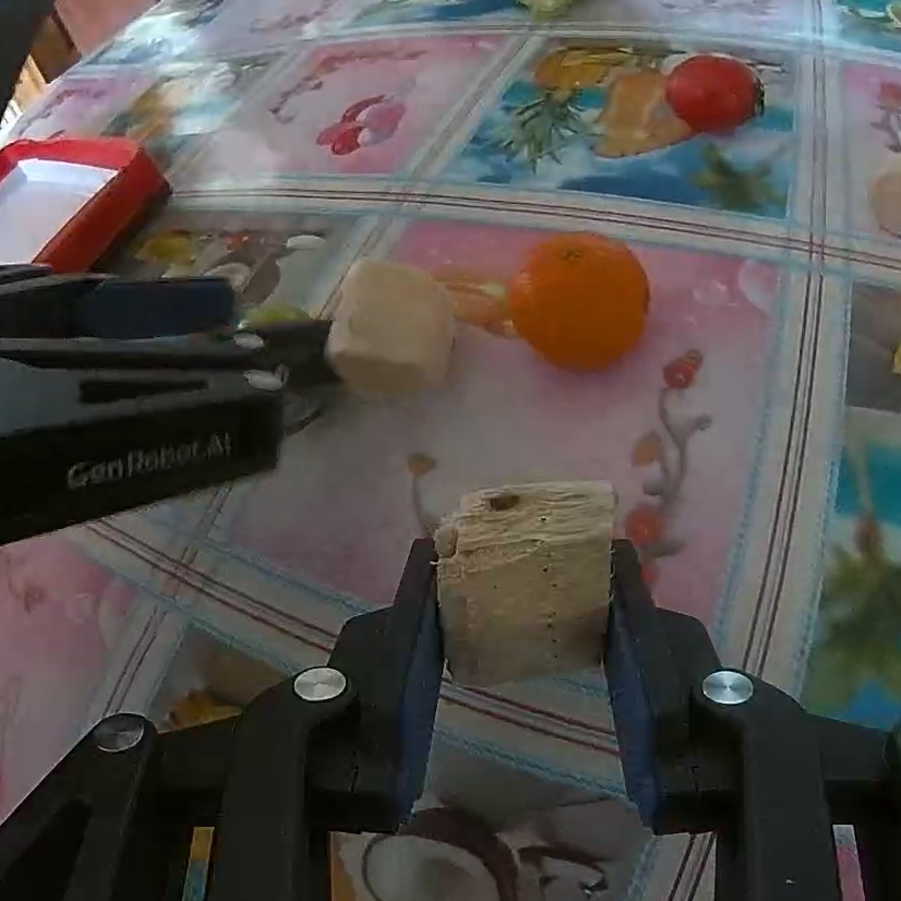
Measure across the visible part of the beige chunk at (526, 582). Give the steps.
Real size ≈ 2.7 cm
Edges: (436, 589), (610, 576)
Size in the image = √((610 - 436)² + (589 - 576)²) = 174 px
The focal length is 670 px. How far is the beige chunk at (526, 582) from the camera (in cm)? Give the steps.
Distance from the camera = focal length · real size / size in the image = 670 · 2.7 / 174 = 10.4 cm
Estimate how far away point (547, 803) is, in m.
0.12
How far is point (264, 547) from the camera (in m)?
0.16
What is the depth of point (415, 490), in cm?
16.3
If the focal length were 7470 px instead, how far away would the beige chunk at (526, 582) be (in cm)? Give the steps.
Distance from the camera = focal length · real size / size in the image = 7470 · 2.7 / 174 = 115.9 cm
